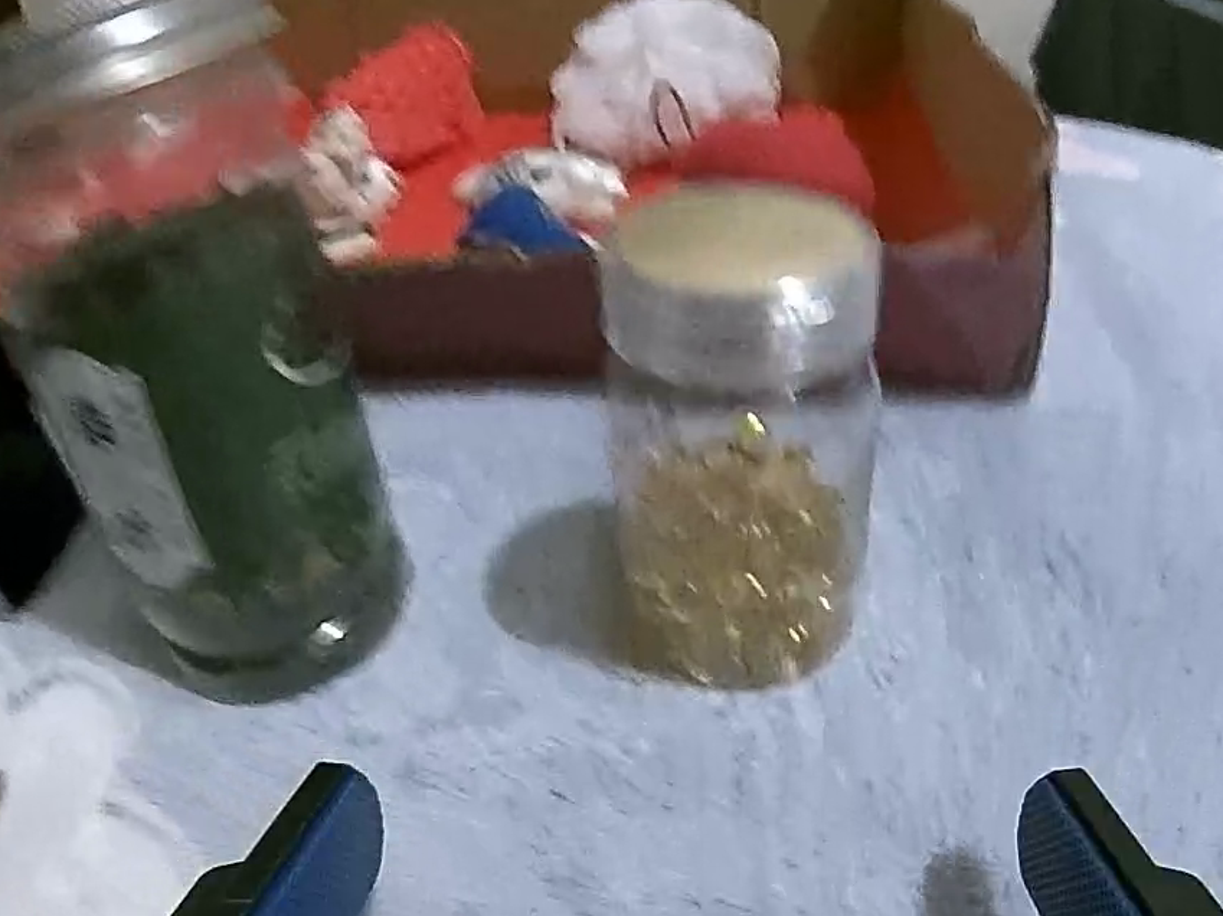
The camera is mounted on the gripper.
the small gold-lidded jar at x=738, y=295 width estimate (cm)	4.0
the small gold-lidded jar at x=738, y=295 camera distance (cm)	10.9
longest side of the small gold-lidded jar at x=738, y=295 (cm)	8.3
